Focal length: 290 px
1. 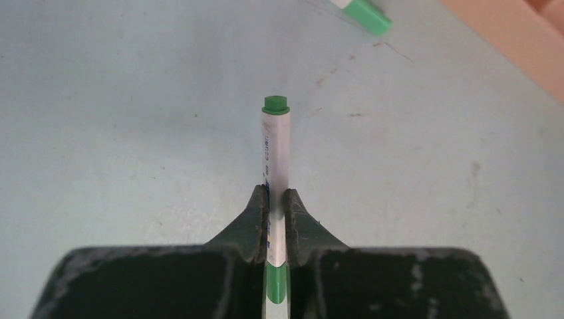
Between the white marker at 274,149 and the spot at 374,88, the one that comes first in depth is the white marker at 274,149.
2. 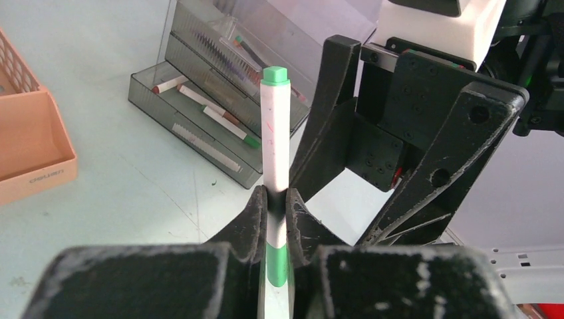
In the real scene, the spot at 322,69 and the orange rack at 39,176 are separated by 32.0 cm, point to point.
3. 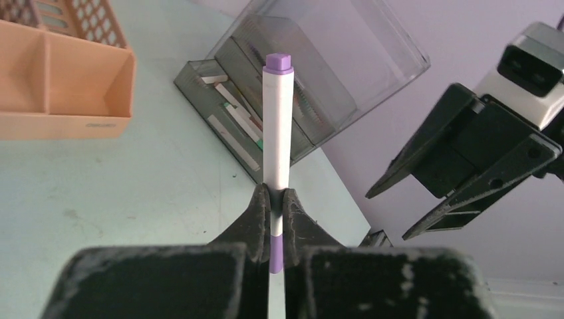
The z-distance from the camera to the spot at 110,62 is 32.4 cm.
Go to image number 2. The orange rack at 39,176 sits 30.3 cm from the camera.
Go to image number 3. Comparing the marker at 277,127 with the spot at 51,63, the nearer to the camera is the marker at 277,127.
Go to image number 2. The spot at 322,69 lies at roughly 17.4 cm from the camera.
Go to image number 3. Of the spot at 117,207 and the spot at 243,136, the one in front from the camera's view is the spot at 117,207.
